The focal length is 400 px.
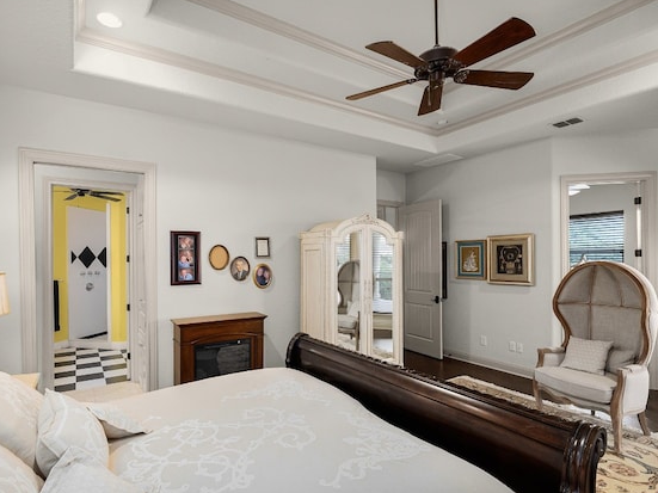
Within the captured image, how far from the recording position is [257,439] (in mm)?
1443

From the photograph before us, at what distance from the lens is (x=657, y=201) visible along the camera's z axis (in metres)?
4.14

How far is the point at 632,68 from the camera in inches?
127

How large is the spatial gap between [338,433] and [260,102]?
9.31 feet

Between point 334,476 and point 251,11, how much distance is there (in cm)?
276

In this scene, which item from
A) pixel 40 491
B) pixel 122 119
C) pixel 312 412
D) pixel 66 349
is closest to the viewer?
pixel 40 491

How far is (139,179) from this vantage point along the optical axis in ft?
12.4

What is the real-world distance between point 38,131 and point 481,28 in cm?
335

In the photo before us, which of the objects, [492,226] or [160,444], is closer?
[160,444]

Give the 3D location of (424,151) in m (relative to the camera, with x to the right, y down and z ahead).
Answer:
(1.13, -1.13, 4.79)

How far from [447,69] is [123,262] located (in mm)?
4997

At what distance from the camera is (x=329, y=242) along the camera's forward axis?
12.4 ft

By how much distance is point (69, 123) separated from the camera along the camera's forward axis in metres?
3.01

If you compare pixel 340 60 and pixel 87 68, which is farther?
pixel 340 60

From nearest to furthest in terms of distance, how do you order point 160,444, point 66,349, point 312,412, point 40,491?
point 40,491
point 160,444
point 312,412
point 66,349

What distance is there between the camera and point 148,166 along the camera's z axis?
335 cm

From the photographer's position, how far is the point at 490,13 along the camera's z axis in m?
2.77

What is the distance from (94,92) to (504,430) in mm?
3347

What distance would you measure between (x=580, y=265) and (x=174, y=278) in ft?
11.6

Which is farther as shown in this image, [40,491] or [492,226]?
[492,226]

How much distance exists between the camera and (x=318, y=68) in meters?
3.31

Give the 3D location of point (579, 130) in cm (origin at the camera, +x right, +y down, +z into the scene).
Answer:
(252, -117, 412)

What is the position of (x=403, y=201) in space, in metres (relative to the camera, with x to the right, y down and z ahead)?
(1.10, -0.68, 6.03)
